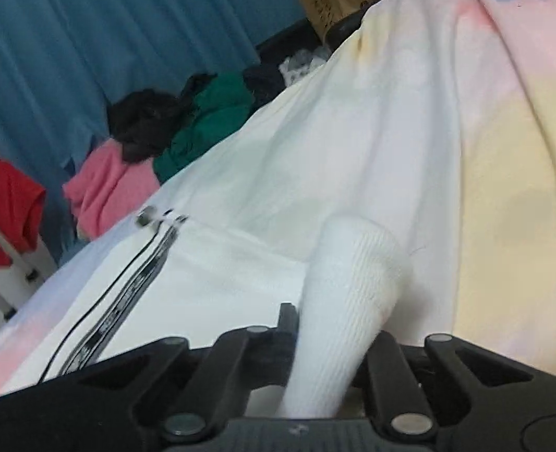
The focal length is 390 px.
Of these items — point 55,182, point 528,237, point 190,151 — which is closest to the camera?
point 528,237

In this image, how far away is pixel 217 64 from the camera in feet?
4.940

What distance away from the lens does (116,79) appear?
137.6 centimetres

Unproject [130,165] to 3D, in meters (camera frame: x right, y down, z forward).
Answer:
(-0.482, -0.198, 1.202)

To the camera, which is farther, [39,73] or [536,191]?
[39,73]

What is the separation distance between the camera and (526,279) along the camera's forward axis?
4.98 inches

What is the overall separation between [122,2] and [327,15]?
81.2cm

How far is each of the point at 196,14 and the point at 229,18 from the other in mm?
140

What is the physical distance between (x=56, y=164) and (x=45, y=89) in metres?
0.299

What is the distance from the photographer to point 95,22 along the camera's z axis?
1.269 meters

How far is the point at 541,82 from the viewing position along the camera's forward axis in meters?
0.189

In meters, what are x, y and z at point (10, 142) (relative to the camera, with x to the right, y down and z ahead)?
(-1.031, -0.319, 1.214)

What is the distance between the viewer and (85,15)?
1.240 metres

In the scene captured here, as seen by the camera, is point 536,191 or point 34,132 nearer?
point 536,191

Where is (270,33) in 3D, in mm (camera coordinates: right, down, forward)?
(-42, -832, 1545)

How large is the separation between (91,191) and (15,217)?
0.914ft

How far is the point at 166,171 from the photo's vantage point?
104.3cm

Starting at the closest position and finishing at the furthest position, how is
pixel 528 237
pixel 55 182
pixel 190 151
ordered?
pixel 528 237 → pixel 190 151 → pixel 55 182

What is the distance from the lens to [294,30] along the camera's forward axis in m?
1.488

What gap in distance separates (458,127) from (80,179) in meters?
1.285

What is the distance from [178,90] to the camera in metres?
1.485

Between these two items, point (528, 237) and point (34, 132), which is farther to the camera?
point (34, 132)

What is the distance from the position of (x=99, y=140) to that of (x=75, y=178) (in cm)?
20.8
